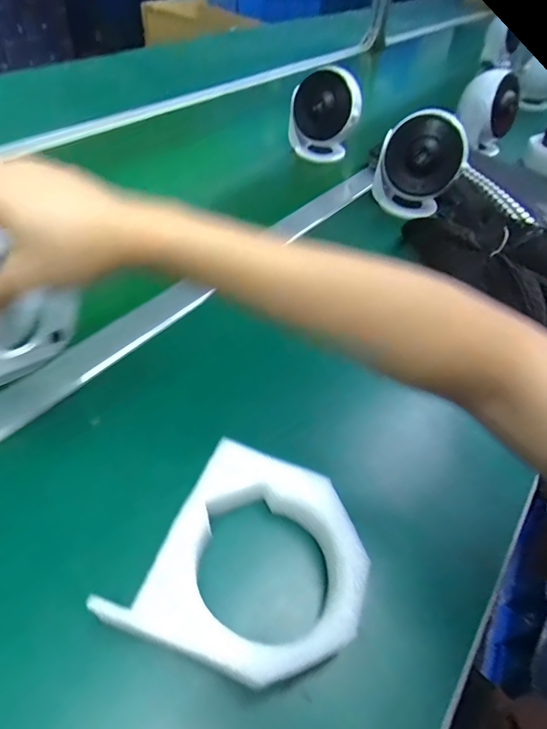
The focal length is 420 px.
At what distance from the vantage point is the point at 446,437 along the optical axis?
34.8cm

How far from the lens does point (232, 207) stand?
2.778ft

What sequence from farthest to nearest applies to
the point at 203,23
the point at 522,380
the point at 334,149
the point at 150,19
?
1. the point at 203,23
2. the point at 150,19
3. the point at 334,149
4. the point at 522,380

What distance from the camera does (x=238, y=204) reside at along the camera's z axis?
0.830 m

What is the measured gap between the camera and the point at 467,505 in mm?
366

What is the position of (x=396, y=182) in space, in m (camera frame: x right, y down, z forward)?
(0.169, -0.251, 0.575)

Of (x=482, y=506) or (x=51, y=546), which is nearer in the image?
(x=51, y=546)

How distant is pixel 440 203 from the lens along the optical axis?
615 millimetres

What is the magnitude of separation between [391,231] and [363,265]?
0.351 m

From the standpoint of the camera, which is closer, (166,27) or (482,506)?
(482,506)

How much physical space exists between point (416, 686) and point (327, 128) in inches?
28.25

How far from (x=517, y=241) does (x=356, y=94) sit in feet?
1.154

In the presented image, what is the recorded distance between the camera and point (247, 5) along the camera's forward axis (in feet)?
5.345

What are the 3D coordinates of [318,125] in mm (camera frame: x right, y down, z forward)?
(72, -381, 664)

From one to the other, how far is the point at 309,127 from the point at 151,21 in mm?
1329

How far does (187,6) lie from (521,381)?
211.7cm

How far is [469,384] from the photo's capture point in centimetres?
21.4

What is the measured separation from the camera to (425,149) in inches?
21.10

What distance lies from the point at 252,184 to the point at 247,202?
35mm

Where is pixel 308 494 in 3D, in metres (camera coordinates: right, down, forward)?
(0.023, 0.085, 0.274)

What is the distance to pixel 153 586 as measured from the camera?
23.6cm

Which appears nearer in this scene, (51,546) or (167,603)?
(167,603)

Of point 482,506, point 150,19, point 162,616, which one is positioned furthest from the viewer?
point 150,19
